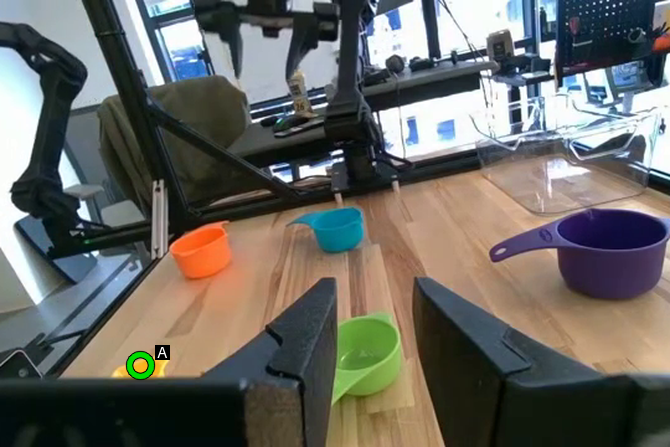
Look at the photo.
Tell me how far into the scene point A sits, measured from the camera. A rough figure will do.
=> Roughly 372 mm.
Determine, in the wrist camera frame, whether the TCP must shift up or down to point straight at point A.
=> Down.
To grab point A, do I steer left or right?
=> Left.
